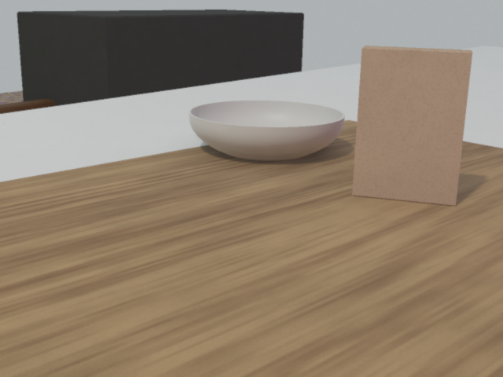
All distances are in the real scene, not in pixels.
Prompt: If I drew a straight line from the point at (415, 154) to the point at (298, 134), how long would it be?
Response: About 9.2 cm

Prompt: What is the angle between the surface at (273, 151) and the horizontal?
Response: About 40°

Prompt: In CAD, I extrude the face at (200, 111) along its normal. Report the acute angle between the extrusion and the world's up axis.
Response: About 83°

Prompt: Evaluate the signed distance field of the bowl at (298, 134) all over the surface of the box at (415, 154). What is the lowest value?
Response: About 5.8 cm

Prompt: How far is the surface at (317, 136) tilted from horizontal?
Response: About 74°

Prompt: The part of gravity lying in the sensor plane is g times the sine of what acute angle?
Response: About 74°

